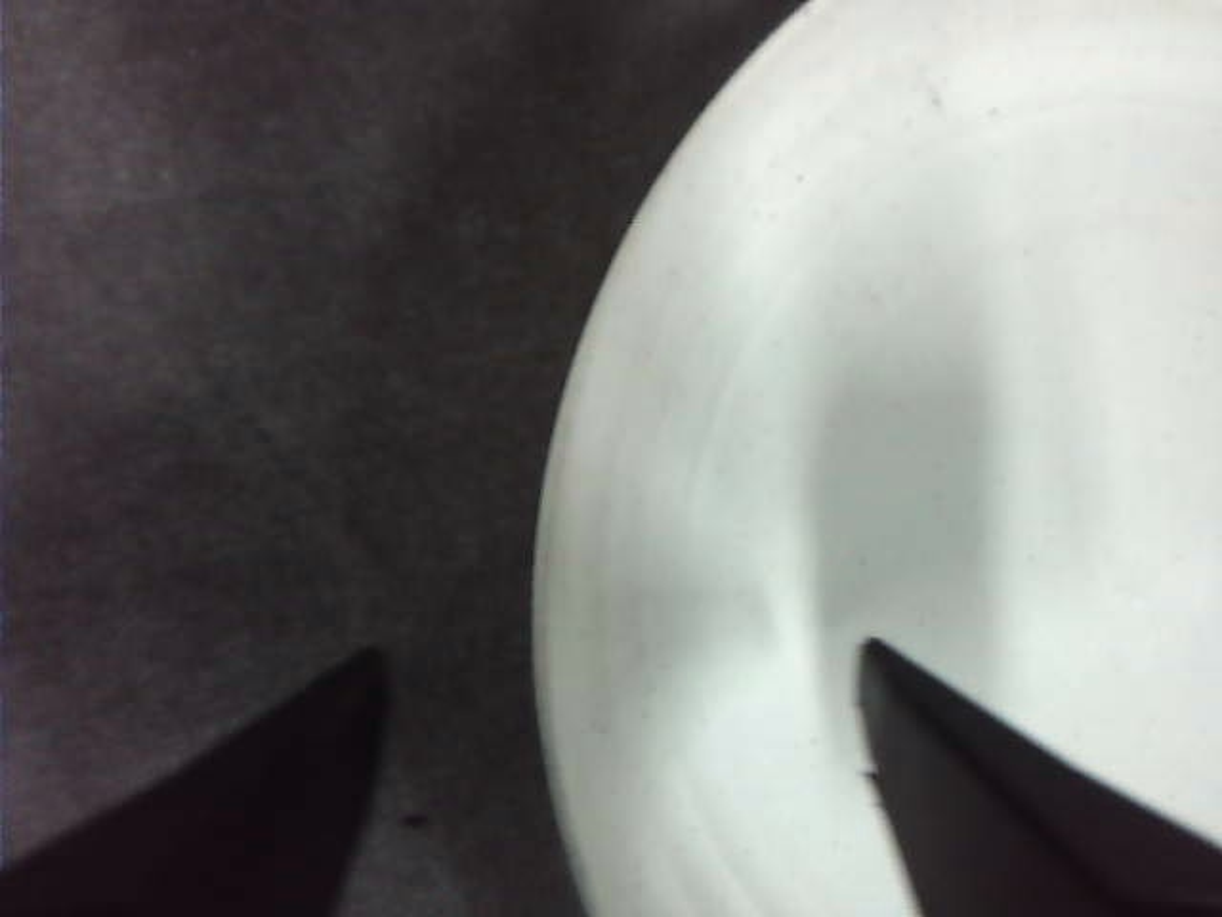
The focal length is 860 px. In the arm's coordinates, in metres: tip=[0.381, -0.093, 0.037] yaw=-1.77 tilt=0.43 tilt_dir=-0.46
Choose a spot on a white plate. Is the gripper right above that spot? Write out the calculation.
White plate: pixel (892, 392)
Where the gripper would land: (632, 668)
Gap right in the image ≈ 0.043 m
Gap up in the image ≈ 0.040 m
Image right, in the arm's axes = (cos(yaw), sin(yaw)) = (cos(-1.77), sin(-1.77)) = (-0.198, -0.980)
Image up, in the arm's axes = (-sin(yaw), cos(yaw)) = (0.980, -0.198)
Move = gap right × image right + gap up × image up = 0.043 × (-0.198, -0.980) + 0.040 × (0.980, -0.198) = (0.031, -0.050) m
New position = tip + move = (0.381, -0.093) + (0.031, -0.050) = (0.412, -0.143) m
Length of the move = √(0.031² + (-0.050)²) = 0.059 m
Lined up (within 0.02 m)? 0.059 ≥ 0.02, so no
